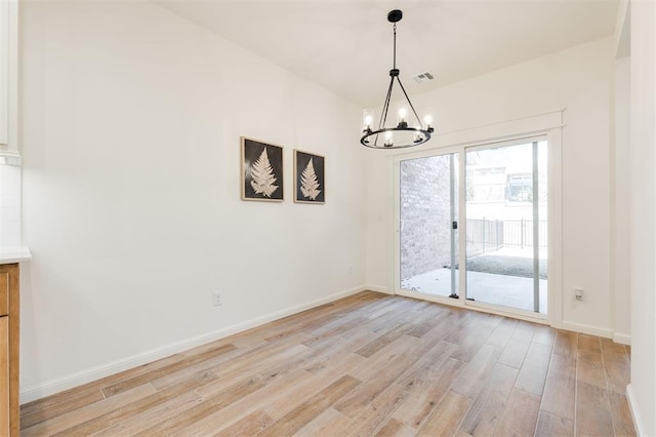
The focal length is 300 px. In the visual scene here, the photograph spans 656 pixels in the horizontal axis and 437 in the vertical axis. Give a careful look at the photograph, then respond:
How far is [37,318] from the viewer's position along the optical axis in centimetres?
187

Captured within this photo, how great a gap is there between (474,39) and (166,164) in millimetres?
3084

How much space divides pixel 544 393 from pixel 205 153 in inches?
124

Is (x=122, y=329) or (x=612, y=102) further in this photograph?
(x=612, y=102)

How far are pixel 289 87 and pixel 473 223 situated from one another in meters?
2.80

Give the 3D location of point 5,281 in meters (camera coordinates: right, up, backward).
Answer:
(-1.46, -0.29, -1.34)

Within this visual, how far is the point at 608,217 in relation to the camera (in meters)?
2.80

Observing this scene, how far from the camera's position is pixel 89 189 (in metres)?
2.07

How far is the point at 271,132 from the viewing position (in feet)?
10.7

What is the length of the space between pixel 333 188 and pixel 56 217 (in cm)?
287

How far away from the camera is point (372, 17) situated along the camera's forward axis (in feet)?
8.43

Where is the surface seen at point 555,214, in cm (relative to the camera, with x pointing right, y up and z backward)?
(237, 4, -308)

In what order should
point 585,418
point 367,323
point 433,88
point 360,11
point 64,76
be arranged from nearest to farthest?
point 585,418, point 64,76, point 360,11, point 367,323, point 433,88

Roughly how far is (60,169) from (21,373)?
1292mm

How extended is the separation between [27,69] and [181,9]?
3.98 ft

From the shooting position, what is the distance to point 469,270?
375cm

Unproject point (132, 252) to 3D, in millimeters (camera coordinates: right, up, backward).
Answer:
(-1498, -263, -2268)

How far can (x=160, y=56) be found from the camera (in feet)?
7.97

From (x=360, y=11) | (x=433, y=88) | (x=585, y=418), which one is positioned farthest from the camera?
(x=433, y=88)

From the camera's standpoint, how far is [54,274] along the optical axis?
76.2 inches

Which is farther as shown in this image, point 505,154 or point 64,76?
point 505,154

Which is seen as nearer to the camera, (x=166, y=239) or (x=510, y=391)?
(x=510, y=391)

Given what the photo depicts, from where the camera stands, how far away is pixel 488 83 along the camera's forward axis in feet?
11.6
